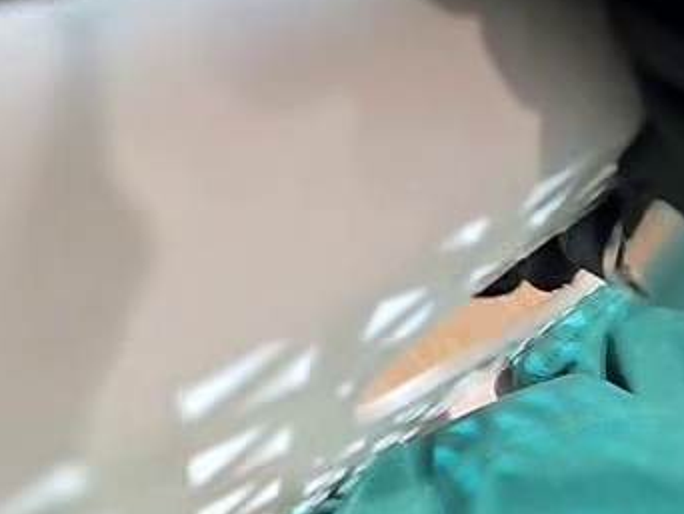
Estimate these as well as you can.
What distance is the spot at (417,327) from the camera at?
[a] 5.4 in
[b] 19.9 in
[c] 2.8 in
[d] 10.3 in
[c]

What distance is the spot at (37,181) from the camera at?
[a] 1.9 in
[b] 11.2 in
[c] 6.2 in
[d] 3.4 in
[a]

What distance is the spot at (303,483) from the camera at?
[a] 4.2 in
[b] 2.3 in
[a]

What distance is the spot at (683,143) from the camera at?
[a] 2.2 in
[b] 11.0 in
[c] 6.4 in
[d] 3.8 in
[a]

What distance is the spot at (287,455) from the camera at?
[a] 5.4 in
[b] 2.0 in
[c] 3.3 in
[c]

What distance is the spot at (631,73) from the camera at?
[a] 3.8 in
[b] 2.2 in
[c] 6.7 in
[b]

